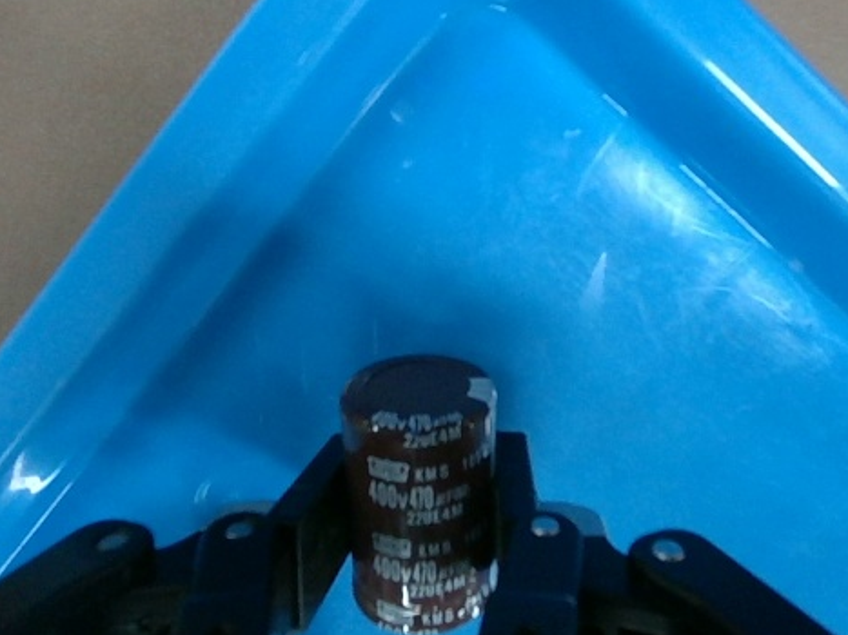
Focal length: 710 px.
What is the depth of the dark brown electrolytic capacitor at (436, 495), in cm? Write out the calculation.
Real size ~ 2.8 cm
Edges: (348, 497), (494, 495)
Size in the image = sqrt((494 - 348)**2 + (497 - 495)**2) = 146 px
Depth = focal length * real size / size in the image = 710 * 2.8 / 146 = 13.6 cm
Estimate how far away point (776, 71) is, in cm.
11.8
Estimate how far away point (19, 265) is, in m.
0.154
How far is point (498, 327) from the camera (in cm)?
15.8
